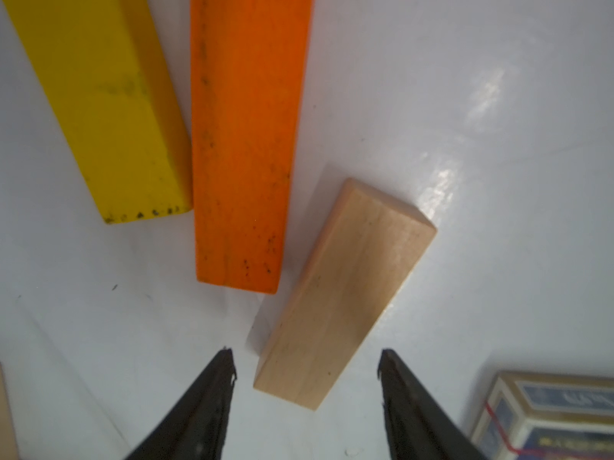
vertical gripper-frame offset to the deep yellow block at (x=91, y=42) (mm)? A rough figure will do. Answer in JSON. Count down as positive. Answer: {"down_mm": -96}
the orange block at (x=247, y=35) or the plain wooden block at (x=375, y=238) closer to fingers
Answer in JSON. Answer: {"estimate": "plain wooden block"}
How big is the sideways gap from the hand to the deep yellow block at (x=91, y=42), and which way (mm)? A rough figure will do. Answer in JSON. Count right as positive. Answer: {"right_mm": -54}
What distance separates the deep yellow block at (x=91, y=42) from the camera (mm)? A rough figure will do. Answer in JSON. Answer: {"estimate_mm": 64}
